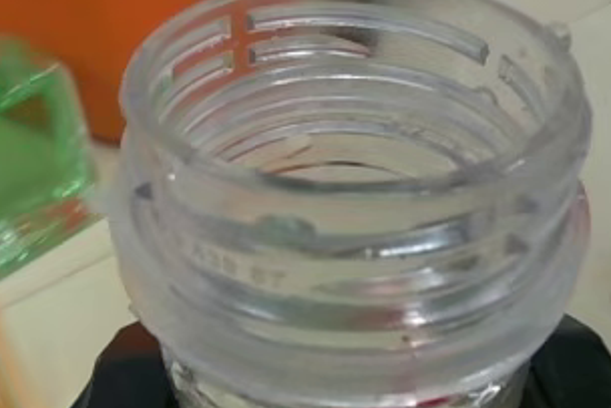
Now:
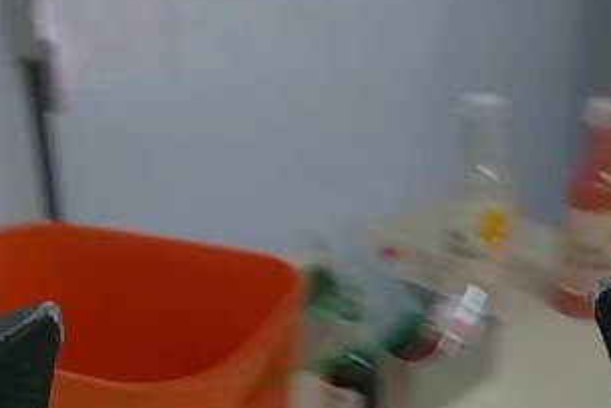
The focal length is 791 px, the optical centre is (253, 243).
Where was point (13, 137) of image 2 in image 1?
out of view
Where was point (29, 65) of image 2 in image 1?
out of view
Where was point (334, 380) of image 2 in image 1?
out of view
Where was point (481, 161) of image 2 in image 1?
out of view
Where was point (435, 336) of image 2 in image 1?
out of view
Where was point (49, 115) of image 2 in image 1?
out of view
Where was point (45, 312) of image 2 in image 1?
on the gripper
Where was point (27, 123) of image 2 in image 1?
out of view
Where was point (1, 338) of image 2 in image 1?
on the gripper
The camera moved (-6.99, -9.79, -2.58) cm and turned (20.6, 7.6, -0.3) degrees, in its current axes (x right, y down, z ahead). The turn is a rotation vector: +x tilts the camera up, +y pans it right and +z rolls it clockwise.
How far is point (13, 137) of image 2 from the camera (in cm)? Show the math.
Same point in image 1: out of view, so can't triangulate
Depth ~ 79.5 cm
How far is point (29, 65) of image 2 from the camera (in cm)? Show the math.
Same point in image 1: out of view, so can't triangulate
Depth ~ 77.9 cm
